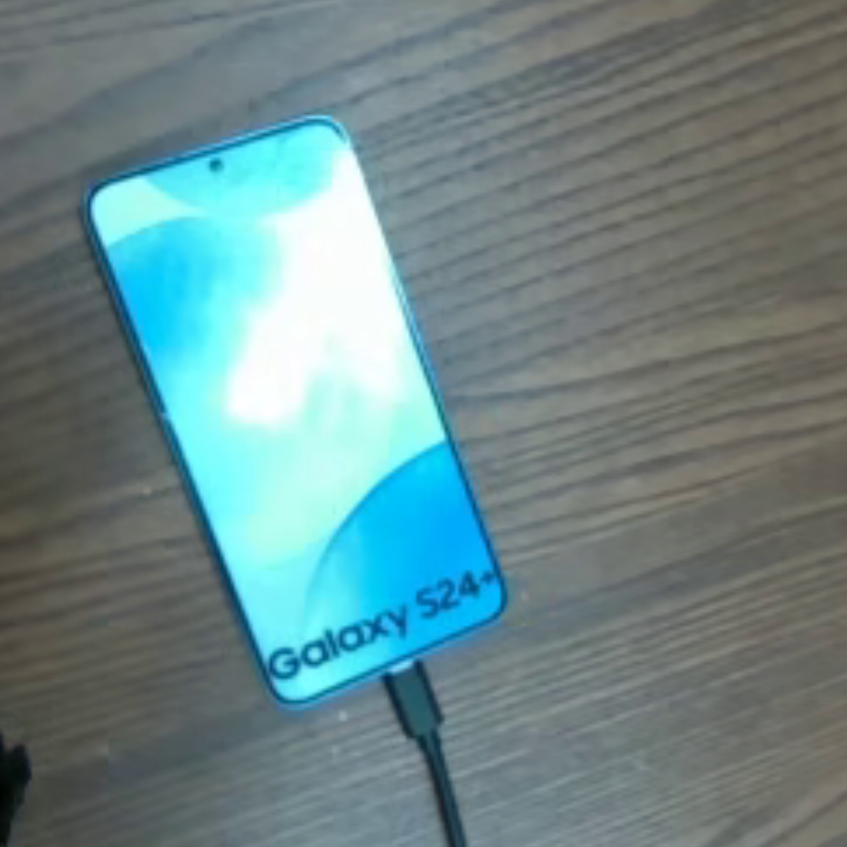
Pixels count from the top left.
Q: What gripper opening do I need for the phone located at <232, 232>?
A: around 7.4 centimetres
